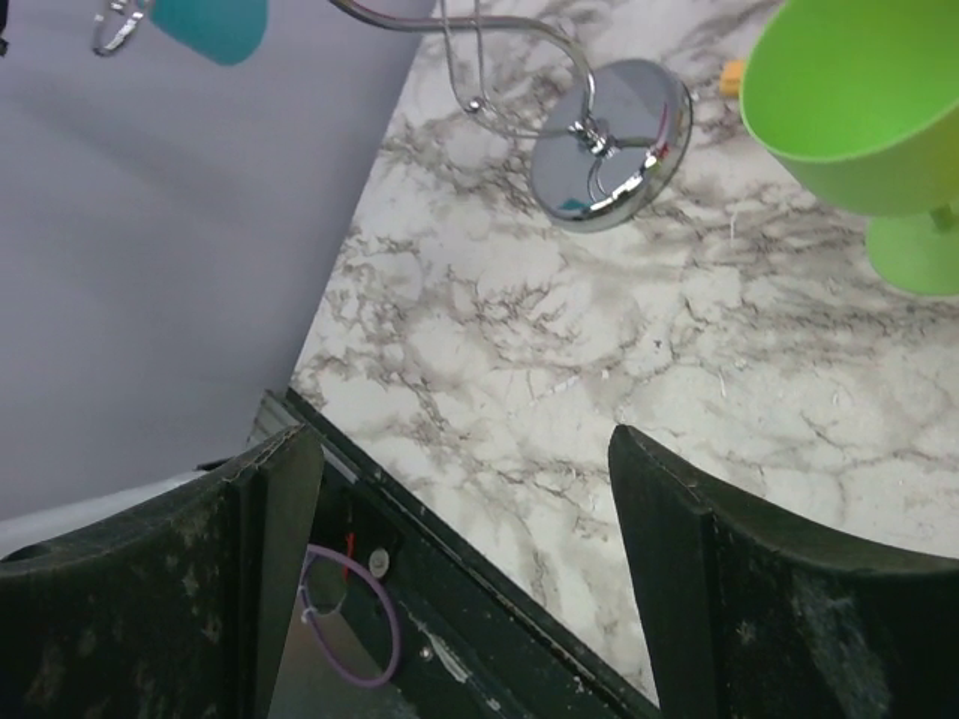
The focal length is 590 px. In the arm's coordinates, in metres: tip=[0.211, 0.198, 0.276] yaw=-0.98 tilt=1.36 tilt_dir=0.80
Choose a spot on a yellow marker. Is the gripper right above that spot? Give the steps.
Yellow marker: pixel (727, 89)
Spot straight below the gripper: (807, 528)
Offset right in the image ≈ 0.020 m (measured in the arm's xy plane; from this camera angle, the point appears left of the landing spot)
Offset up in the image ≈ 0.301 m
Image right, in the arm's axes = (cos(yaw), sin(yaw)) = (cos(-0.98), sin(-0.98)) = (0.557, -0.830)
Image up, in the arm's axes = (-sin(yaw), cos(yaw)) = (0.830, 0.557)
Move = offset right · image right + offset up · image up = 0.020 · (0.557, -0.830) + 0.301 · (0.830, 0.557) = (0.261, 0.151) m
Target = tip + move = (0.211, 0.198) + (0.261, 0.151) = (0.472, 0.349) m
Length of the move = √(0.261² + 0.151²) = 0.302 m
Lined up (within 0.02 m)? 0.302 ≥ 0.02, so no
